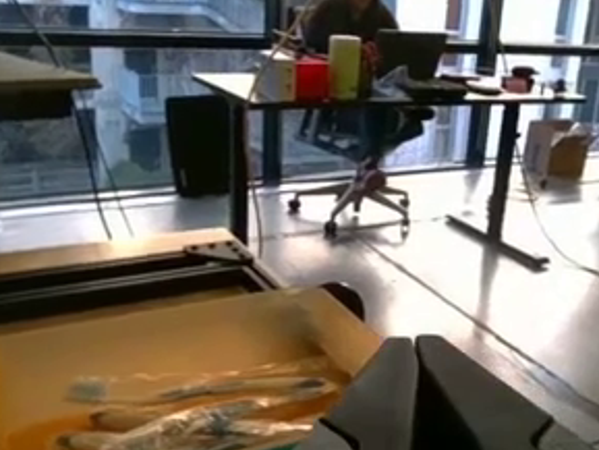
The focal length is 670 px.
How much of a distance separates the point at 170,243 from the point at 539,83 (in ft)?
8.45

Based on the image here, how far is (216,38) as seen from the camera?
11.501 ft

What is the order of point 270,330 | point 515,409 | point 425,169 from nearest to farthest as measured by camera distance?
point 515,409, point 270,330, point 425,169

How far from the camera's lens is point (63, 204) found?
3467 millimetres

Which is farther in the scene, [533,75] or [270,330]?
[533,75]

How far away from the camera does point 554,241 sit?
3285 mm

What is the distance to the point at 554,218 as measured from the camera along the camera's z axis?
3.64 metres

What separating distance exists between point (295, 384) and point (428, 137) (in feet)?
12.54

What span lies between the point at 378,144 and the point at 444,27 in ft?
4.55

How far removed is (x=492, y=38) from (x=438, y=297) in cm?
212.9

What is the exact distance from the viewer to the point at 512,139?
3123 mm

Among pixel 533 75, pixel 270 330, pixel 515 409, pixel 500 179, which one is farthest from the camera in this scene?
pixel 500 179

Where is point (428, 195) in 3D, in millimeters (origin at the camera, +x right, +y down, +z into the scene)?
(754, -167, 3861)

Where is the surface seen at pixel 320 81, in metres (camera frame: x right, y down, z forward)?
(0.078, -0.499, 2.363)

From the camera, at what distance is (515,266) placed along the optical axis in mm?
2990

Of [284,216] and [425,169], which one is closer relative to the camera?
[284,216]

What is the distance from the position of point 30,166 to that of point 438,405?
3.57 metres

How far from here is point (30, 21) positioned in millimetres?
3125

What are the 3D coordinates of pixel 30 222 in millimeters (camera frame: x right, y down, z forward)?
(-1228, -7, 3192)

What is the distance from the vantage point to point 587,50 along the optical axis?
14.235ft

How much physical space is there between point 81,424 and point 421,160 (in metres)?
3.88

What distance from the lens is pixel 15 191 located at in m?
3.40

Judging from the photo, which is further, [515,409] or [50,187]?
[50,187]
